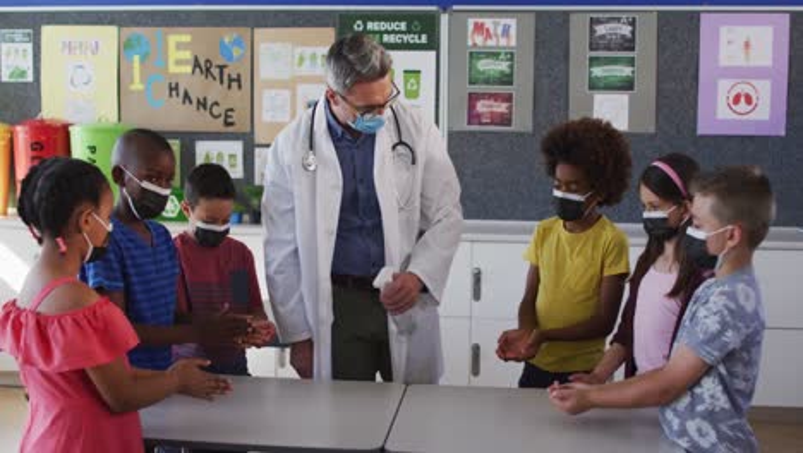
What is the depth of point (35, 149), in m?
4.258
